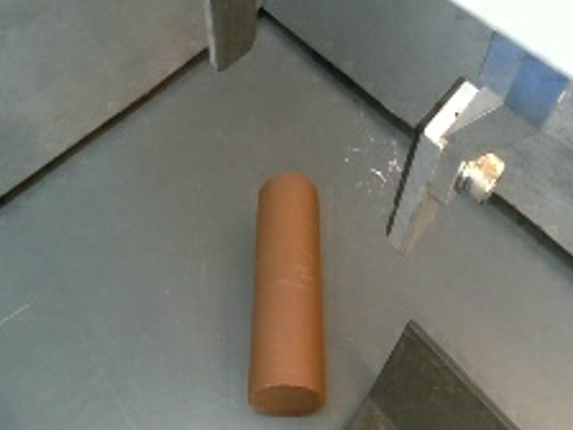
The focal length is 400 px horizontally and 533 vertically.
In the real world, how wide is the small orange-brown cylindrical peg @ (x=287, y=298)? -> 37 millimetres
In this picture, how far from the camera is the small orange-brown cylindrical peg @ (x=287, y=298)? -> 212 millimetres
